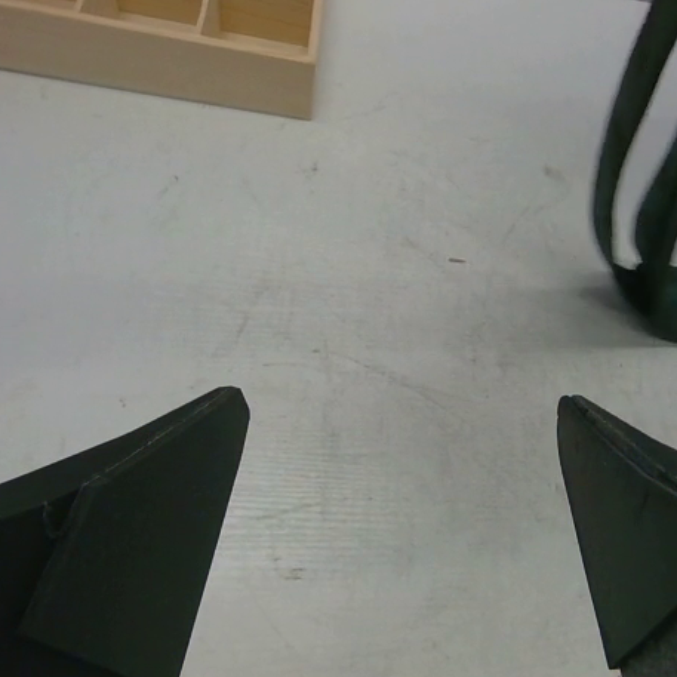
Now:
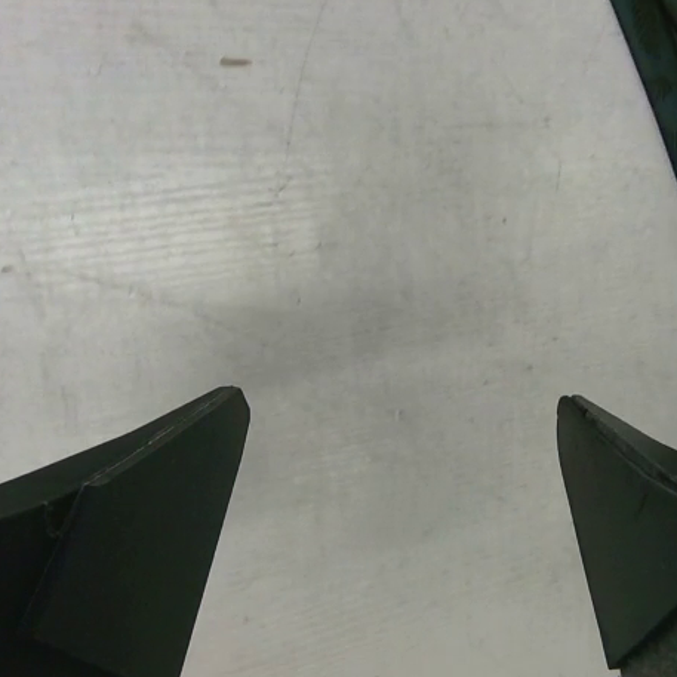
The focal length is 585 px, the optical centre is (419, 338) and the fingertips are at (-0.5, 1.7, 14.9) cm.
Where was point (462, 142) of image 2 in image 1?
[590, 316]
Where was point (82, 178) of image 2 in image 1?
[366, 310]
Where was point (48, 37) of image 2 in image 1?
[360, 240]
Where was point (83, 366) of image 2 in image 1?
[348, 416]
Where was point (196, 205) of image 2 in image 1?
[428, 331]
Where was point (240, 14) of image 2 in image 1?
[460, 238]
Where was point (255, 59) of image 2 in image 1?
[467, 260]
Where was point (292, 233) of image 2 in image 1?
[484, 355]
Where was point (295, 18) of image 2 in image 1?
[491, 242]
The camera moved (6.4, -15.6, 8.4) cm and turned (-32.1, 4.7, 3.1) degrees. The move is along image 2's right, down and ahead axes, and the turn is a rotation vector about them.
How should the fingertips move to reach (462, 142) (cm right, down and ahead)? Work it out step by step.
Match in image 1: (590, 316)
Lens distortion: small
With the camera's turn undone = (590, 316) rotated by (32.1, -4.7, -3.1) degrees = (556, -66)
Disparity in y = -66 − 142 = -208 px
Pixels from centre = -66 − 338 = -404 px
Depth = (focal length × move down − pixels from centre × move ahead) ÷ disparity = (585 × (-15.6) − (-404) × 8.4) ÷ (-208) = (-9126 − (-3393.6)) ÷ (-208) = -5732.4 ÷ (-208) = 27.6 cm
Right of the camera = (x − centre x) × depth ÷ focal length = (462 − 419) × 27.6 ÷ 585 = 2.0 cm
Down from the camera = (y − centre y) × depth ÷ focal length = (142 − 338) × 27.6 ÷ 585 = -9.2 cm
Offset = (right, down, depth) − fingertips = (2.0, -9.2, 27.6) − (-0.5, 1.7, 14.9) = (2.5, -10.9, 12.7) cm
If I closed now, would that point be between the fingertips? no
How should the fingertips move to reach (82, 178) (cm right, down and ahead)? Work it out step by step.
Match in image 1: (366, 310)
Lens distortion: small
With the camera's turn undone = (366, 310) rotated by (32.1, -4.7, -3.1) degrees = (287, -67)
Disparity in y = -67 − 178 = -245 px
Pixels from centre = -67 − 338 = -405 px
Depth = (focal length × move down − pixels from centre × move ahead) ÷ disparity = (585 × (-15.6) − (-405) × 8.4) ÷ (-245) = (-9126 − (-3402)) ÷ (-245) = -5724 ÷ (-245) = 23.4 cm
Right of the camera ≈ -13.7 cm
Down from the camera ≈ -6.5 cm
Offset = (right, down, depth) − fingertips = (-13.7, -6.5, 23.4) − (-0.5, 1.7, 14.9) = (-13.2, -8.2, 8.5) cm
If I closed now, would that point be between the fingertips? no
